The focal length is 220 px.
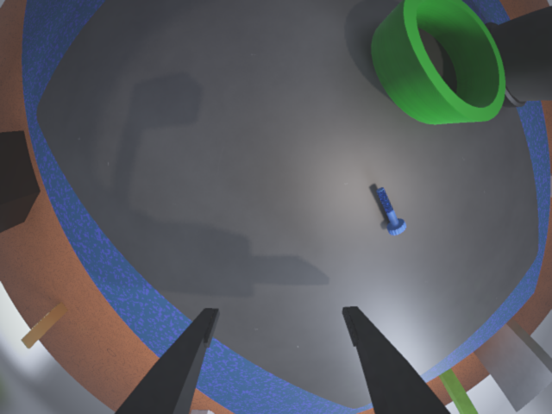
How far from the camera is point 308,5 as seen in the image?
108mm

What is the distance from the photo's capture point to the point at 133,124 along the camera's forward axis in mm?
131

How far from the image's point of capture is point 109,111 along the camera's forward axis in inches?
5.00

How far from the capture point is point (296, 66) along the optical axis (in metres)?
0.122

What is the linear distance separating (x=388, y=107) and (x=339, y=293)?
14.7 centimetres

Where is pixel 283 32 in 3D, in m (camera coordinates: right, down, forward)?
(0.005, -0.117, 0.115)

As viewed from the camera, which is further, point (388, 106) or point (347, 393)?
point (347, 393)

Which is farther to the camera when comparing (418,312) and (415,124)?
(418,312)

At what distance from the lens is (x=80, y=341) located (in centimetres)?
125.2

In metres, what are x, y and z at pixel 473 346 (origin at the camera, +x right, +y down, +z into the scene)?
(0.336, 0.236, 0.208)

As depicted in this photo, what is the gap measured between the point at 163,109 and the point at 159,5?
0.097 metres

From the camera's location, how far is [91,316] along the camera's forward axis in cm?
111.8

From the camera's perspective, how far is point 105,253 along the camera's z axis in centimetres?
16.0

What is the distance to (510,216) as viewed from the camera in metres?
0.147

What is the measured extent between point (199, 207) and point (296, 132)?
0.082 metres

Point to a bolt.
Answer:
(395, 223)

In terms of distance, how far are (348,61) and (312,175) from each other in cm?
8.4

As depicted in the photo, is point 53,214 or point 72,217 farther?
point 53,214
